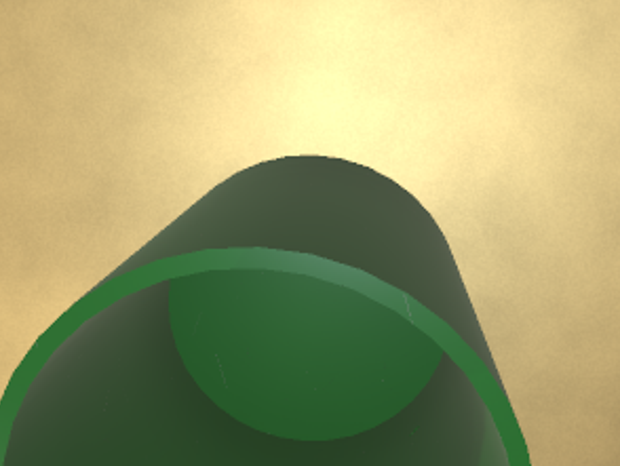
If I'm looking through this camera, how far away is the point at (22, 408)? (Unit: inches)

5.0 inches.

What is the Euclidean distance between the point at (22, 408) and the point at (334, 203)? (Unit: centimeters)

6.5 centimeters.

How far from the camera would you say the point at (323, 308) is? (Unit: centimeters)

22.8 centimeters.

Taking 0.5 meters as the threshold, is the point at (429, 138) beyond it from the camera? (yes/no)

No.

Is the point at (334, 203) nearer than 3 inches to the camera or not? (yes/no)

No.

